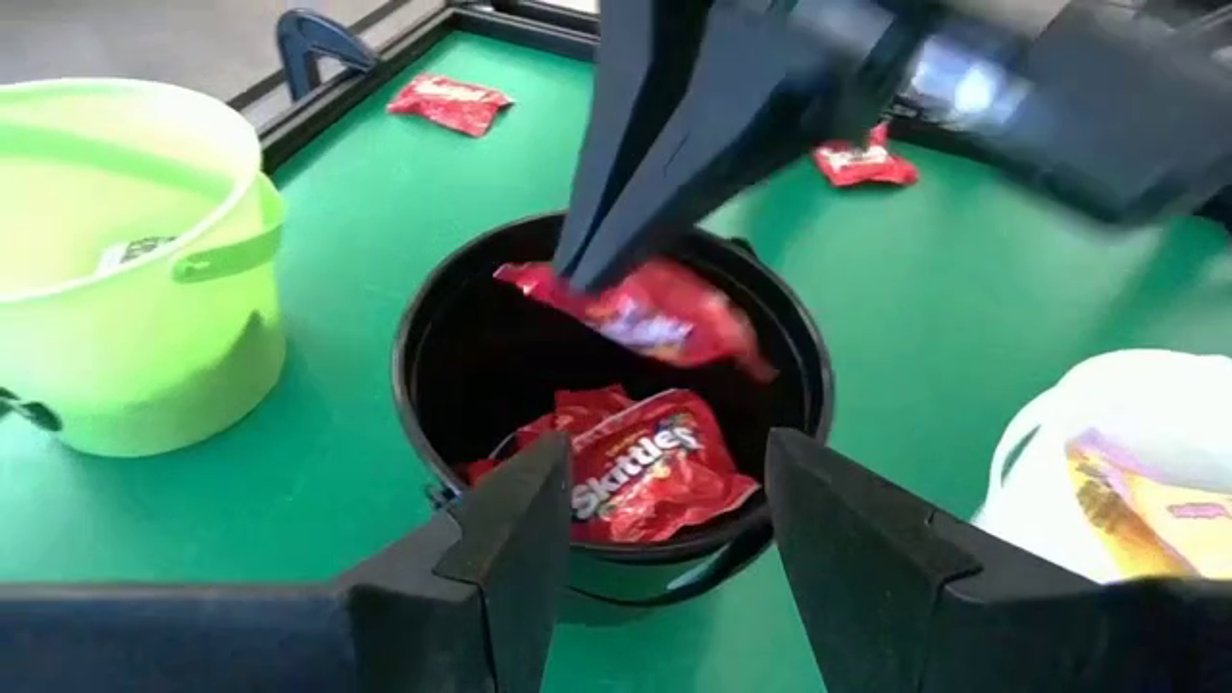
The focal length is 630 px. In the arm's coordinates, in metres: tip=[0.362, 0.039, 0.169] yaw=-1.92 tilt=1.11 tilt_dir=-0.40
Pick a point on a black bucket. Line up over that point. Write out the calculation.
Black bucket: at (445, 335)
Spot straight below the gripper: below the image
Gap right in the image ≈ -0.069 m
Gap up in the image ≈ 0.102 m
Image right, in the arm's axes = (cos(yaw), sin(yaw)) = (cos(-1.92), sin(-1.92)) = (-0.342, -0.940)
Image up, in the arm's axes = (-sin(yaw), cos(yaw)) = (0.940, -0.342)
Move = gap right × image right + gap up × image up = -0.069 × (-0.342, -0.940) + 0.102 × (0.940, -0.342) = (0.119, 0.030) m
Target = tip + move = (0.362, 0.039) + (0.119, 0.030) = (0.481, 0.069) m
Distance to move = √(0.119² + 0.030²) = 0.123 m
Lined up before moving (within 0.02 m)? 0.123 ≥ 0.02, so no
